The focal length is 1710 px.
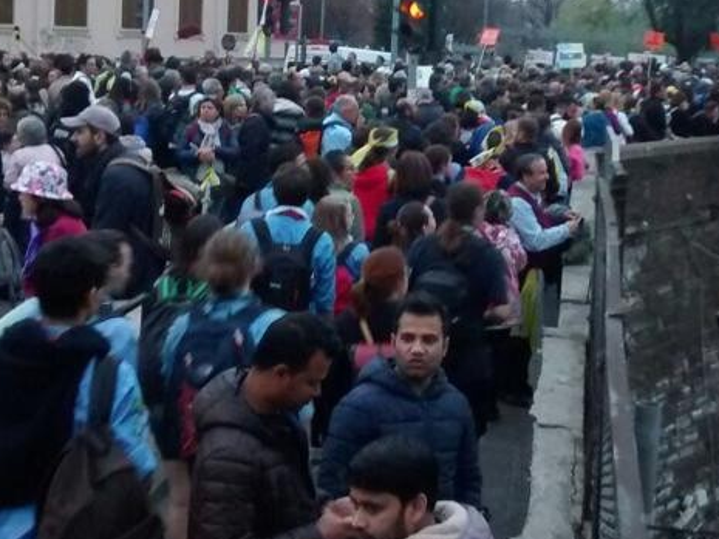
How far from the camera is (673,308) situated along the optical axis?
16.9 m

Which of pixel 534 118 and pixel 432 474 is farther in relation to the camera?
pixel 534 118

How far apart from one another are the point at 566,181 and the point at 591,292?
1506mm

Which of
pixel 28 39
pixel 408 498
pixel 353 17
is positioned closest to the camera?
pixel 408 498

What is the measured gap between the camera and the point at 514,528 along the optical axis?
24.5 feet

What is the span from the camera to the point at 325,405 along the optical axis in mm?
7370

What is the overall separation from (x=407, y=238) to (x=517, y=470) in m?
1.33

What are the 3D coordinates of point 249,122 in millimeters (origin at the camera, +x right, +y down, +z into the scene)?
(-777, -1045, 12288)

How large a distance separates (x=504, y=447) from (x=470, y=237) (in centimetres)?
173

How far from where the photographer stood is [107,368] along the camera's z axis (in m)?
4.36

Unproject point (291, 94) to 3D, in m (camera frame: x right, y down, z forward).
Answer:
(-0.62, -1.59, 15.73)

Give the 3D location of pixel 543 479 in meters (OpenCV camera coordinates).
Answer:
(0.76, 0.87, 7.06)

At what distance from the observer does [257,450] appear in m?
4.17

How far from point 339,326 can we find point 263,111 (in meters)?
6.31

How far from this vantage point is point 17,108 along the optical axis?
46.4 ft

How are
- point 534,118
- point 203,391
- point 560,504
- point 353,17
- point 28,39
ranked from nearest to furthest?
point 203,391 → point 560,504 → point 534,118 → point 28,39 → point 353,17

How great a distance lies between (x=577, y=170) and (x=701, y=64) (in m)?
35.9

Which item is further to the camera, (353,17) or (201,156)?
(353,17)

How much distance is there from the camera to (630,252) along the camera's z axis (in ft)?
50.4

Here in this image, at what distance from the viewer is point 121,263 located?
4744mm

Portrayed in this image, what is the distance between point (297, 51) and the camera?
119 ft

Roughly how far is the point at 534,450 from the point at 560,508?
685 mm

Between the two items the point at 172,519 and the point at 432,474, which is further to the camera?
the point at 172,519
